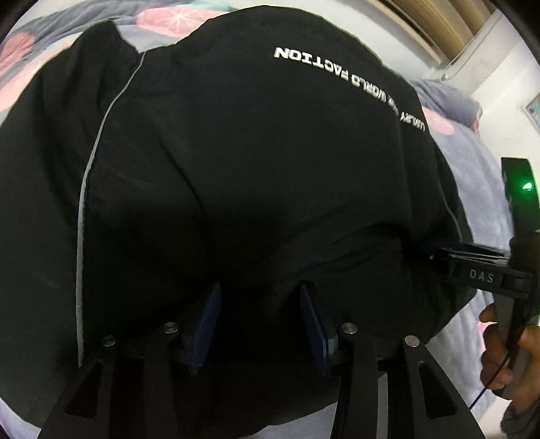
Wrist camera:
Q1. Compute the depth of the large black garment at (250, 159) in camera coordinates.
A1. ~114 millimetres

Q2. Give the 3D distance separating pixel (166, 210) and pixel (338, 170).
A2. ~104 millimetres

